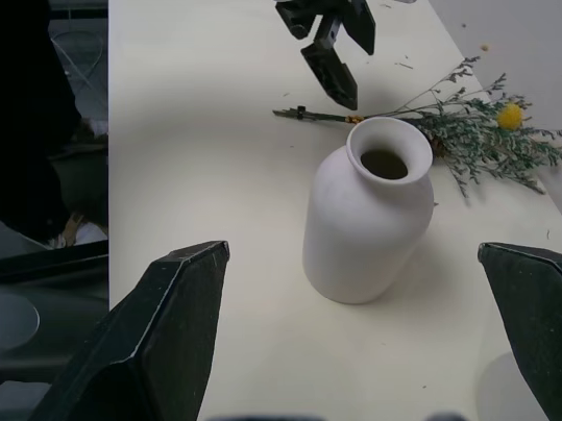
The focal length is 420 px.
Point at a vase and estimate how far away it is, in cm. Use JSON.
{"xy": [372, 196], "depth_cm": 22.9}
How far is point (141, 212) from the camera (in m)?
0.330
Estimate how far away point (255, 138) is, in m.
0.389
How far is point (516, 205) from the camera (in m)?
0.402
